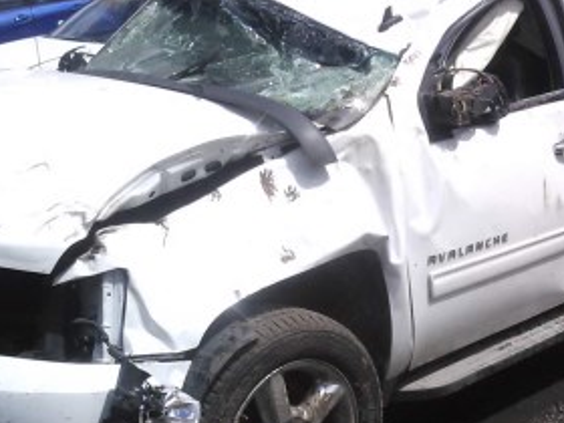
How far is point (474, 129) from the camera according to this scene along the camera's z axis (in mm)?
3963

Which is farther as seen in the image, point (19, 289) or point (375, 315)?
point (375, 315)

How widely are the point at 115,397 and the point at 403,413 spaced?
2.00 metres

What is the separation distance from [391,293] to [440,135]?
58 cm

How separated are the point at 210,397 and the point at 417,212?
1.05 metres

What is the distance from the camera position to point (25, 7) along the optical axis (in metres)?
16.1

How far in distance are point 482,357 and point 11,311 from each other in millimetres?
1806

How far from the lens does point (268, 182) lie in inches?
134

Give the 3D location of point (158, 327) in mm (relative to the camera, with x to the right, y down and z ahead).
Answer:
(-339, 317, 3039)

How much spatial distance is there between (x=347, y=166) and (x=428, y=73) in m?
0.53

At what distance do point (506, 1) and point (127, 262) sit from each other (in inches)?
80.5

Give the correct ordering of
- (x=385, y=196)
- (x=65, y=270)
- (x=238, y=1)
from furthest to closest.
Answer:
(x=238, y=1) → (x=385, y=196) → (x=65, y=270)

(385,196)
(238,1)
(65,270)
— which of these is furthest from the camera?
(238,1)

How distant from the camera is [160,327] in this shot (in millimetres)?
3039

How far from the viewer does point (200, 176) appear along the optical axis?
3295mm

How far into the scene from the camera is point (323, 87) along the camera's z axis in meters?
3.86

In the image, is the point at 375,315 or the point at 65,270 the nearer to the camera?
the point at 65,270

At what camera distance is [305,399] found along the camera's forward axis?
348 cm

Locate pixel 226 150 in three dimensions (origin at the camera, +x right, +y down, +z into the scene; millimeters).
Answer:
(-166, -182, 3359)

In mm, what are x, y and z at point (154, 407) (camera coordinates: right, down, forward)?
(-340, 522, 2938)

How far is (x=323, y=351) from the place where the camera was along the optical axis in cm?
340

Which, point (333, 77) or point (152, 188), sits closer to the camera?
point (152, 188)

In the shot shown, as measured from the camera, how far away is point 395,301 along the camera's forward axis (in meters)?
3.71
